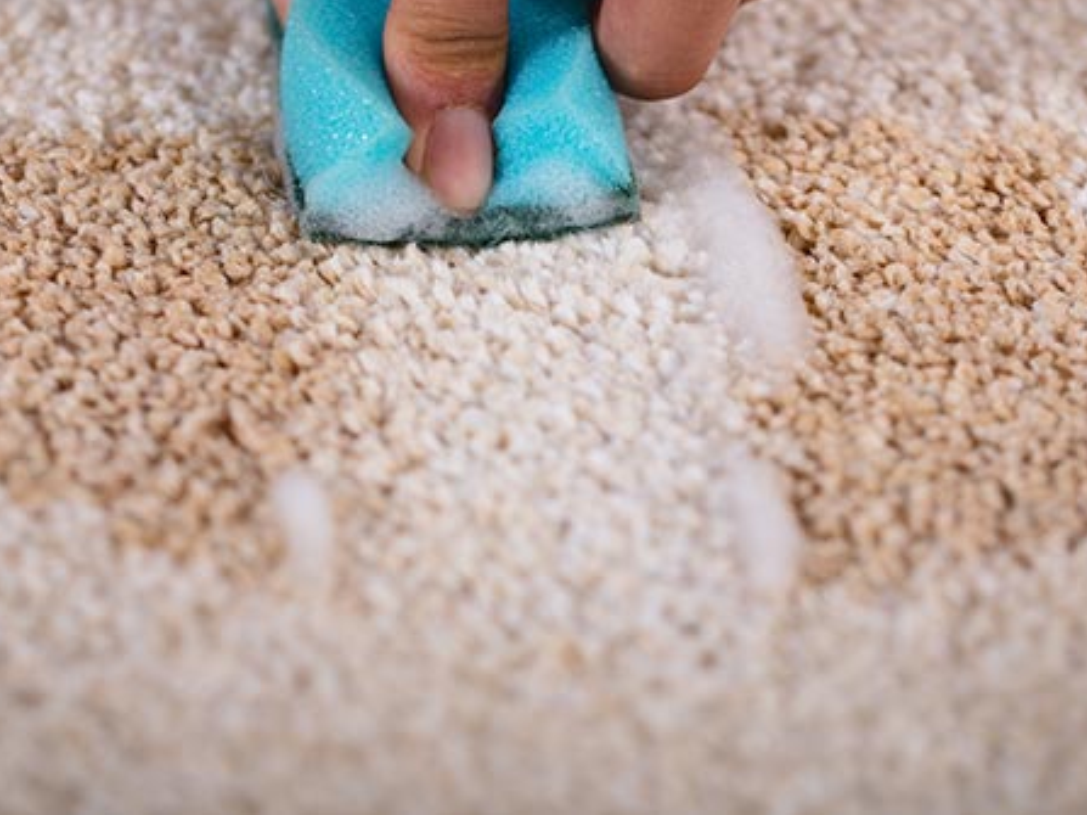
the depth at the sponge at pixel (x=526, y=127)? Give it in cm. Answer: Approximately 40.3 centimeters.
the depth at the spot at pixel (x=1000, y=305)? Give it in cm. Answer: Approximately 40.3 centimeters.
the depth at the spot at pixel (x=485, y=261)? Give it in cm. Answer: Approximately 40.6 centimeters.
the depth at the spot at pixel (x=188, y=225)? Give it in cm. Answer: Approximately 41.3 centimeters.
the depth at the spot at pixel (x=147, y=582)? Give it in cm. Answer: Approximately 35.3 centimeters.
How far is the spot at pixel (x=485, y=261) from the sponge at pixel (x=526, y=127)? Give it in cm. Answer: It comes to 2.3 centimeters.
